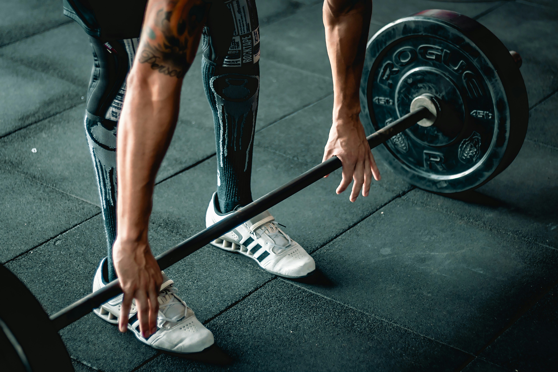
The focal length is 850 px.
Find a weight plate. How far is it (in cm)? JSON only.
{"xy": [459, 93], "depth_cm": 208.3}
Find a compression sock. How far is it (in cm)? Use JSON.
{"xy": [105, 176], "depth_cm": 172.7}
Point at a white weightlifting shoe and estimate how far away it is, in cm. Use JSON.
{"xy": [168, 319], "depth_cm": 176.6}
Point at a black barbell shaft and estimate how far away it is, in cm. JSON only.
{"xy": [234, 221], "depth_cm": 168.1}
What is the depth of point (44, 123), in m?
2.616
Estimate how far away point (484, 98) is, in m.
2.052
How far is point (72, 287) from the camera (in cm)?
193.9
